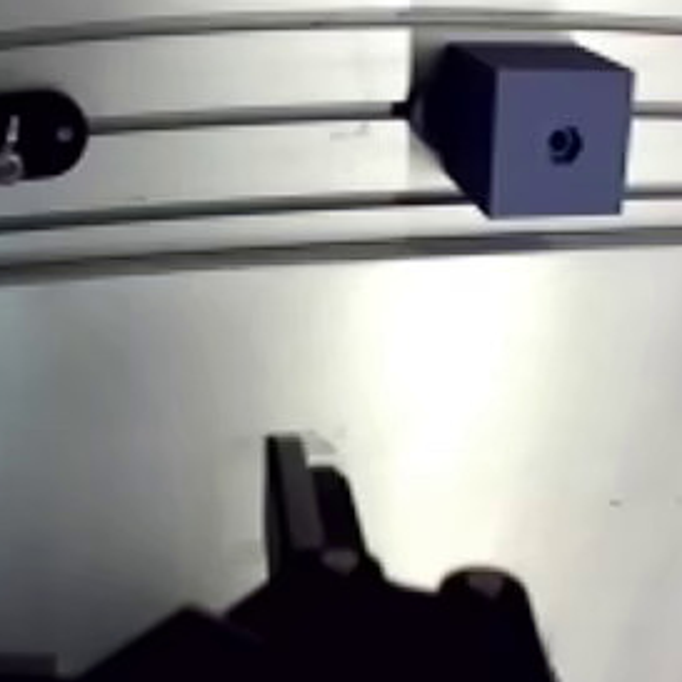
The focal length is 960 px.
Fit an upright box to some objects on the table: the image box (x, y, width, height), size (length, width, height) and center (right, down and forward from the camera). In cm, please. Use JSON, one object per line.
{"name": "blue box", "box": [415, 42, 217, 175], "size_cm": [9.3, 8.0, 6.9], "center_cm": [9.1, -11.1, 47.5]}

